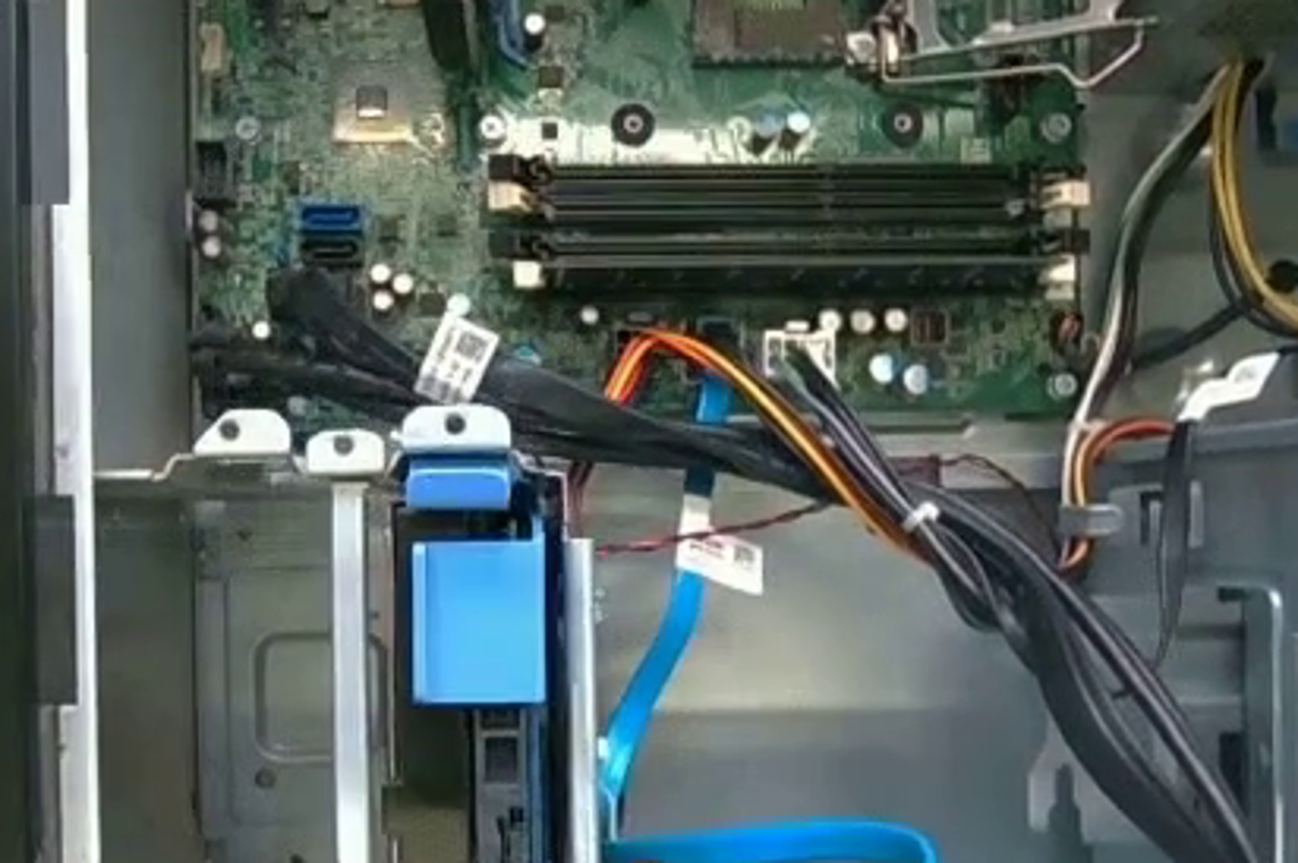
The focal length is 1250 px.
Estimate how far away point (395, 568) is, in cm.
20.4
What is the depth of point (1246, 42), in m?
0.323
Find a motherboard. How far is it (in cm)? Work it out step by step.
Location: (590, 48)
Edge pixels: (193, 86), (1085, 86)
Span in pixels = 1085 - 193 = 892 px
Real span ≈ 24.3 cm
Depth = focal length × real span / span in pixels = 1250 × 24.3 / 892 = 34.1 cm
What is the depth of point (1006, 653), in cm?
36.3
